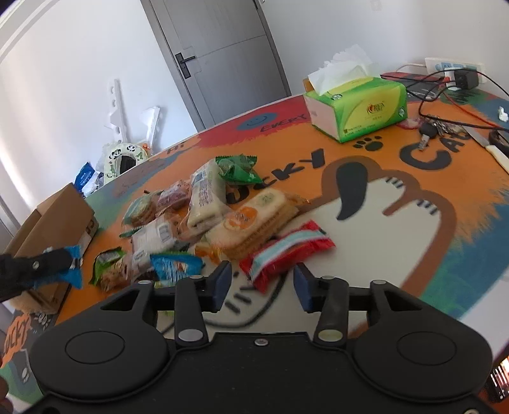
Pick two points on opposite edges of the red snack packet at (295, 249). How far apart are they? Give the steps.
Physical size ≈ 6.7 cm
Edges: (249, 279), (323, 232)
Size in the image = √((323 − 249)² + (279 − 232)²) = 88 px
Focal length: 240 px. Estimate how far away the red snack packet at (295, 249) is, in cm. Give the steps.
Distance from the camera = focal length × physical size / size in the image = 240 × 6.7 / 88 = 18.3 cm
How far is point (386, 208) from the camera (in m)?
0.185
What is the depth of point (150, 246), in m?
0.204
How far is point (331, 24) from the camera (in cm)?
81.1
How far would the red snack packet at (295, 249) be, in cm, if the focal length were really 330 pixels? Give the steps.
Distance from the camera = focal length × physical size / size in the image = 330 × 6.7 / 88 = 25.1 cm
